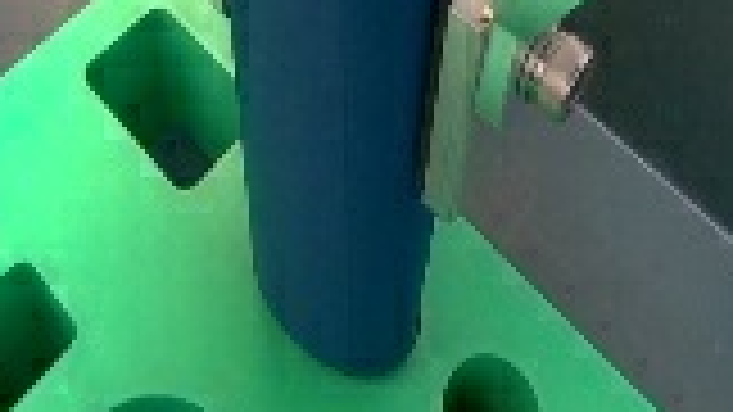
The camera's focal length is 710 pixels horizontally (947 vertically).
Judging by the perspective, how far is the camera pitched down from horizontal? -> Approx. 55 deg.
